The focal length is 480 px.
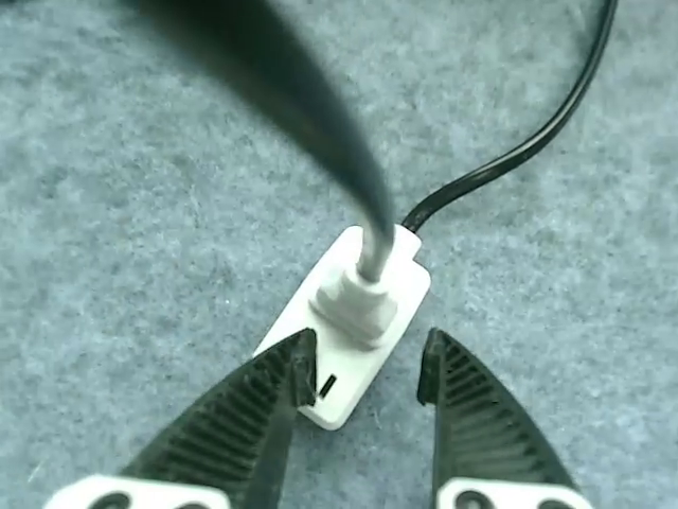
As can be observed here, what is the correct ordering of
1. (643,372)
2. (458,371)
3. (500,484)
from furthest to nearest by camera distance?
(643,372)
(458,371)
(500,484)

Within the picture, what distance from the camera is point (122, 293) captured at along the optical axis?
0.144 metres

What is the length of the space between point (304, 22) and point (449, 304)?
3.89 inches

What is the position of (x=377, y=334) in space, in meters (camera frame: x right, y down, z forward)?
(0.006, 0.019, 0.114)

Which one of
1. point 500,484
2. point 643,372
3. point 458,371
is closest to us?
point 500,484

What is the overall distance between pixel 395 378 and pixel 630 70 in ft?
0.389

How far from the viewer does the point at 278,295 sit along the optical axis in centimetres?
14.3

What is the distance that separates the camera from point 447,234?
0.144 meters

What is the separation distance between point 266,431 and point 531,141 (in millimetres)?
112

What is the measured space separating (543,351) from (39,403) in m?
0.149

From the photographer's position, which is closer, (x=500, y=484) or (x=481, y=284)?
(x=500, y=484)

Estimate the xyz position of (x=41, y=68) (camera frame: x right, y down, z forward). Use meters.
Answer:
(-0.098, -0.059, 0.152)

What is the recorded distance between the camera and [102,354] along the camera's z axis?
5.60 inches

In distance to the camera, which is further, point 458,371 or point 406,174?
point 406,174

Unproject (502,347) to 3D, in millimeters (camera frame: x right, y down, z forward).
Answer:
(44, 27, 140)

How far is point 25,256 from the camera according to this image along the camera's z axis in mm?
145

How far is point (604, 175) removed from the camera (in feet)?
0.474

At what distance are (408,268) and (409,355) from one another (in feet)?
0.112

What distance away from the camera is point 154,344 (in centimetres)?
14.3

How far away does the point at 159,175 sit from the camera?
147 mm

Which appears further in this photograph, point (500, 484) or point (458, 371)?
point (458, 371)

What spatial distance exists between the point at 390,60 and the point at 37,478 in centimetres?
16.4

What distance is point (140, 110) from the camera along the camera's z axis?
0.150 metres
